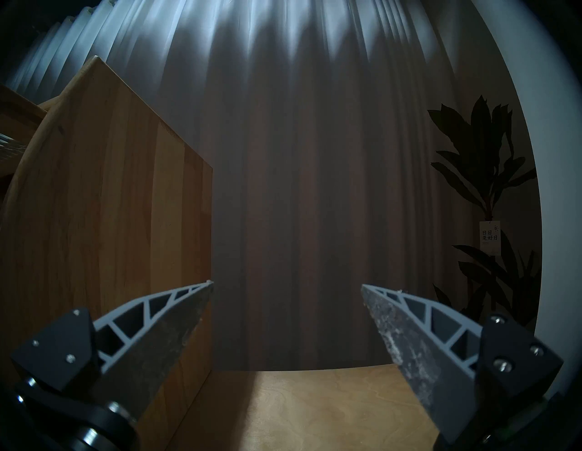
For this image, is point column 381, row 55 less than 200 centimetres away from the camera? Yep
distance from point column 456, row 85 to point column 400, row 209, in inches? 33.8
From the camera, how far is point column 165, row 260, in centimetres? 24.4
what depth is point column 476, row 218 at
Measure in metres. 0.938
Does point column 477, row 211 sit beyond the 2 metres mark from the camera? Nope
